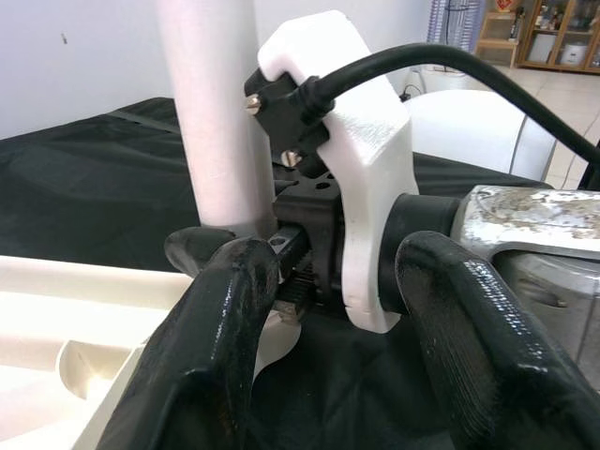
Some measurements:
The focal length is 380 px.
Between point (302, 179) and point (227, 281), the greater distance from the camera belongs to point (302, 179).
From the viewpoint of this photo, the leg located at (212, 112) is 145 mm away.
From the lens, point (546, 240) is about 101 mm away.
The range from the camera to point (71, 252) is 264 mm.
